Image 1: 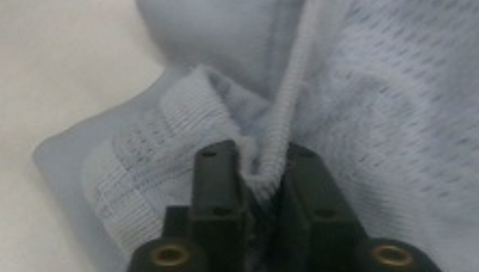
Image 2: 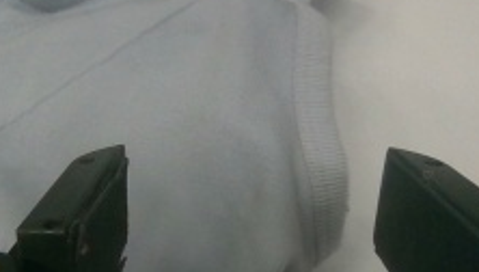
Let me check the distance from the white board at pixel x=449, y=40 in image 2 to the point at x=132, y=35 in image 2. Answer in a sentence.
The distance is about 16.2 cm.
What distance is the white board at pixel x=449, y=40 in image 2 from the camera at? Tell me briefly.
24.9 cm.
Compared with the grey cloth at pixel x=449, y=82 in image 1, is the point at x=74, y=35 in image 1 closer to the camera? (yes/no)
No
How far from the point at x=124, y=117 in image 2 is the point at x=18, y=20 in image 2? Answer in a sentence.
They're about 8.1 cm apart.
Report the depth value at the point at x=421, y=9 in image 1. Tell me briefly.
Roughly 12.6 cm.
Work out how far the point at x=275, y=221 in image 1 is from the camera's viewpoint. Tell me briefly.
About 9.8 cm from the camera.
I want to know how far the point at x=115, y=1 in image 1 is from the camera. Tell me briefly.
Looks like 22.5 cm.
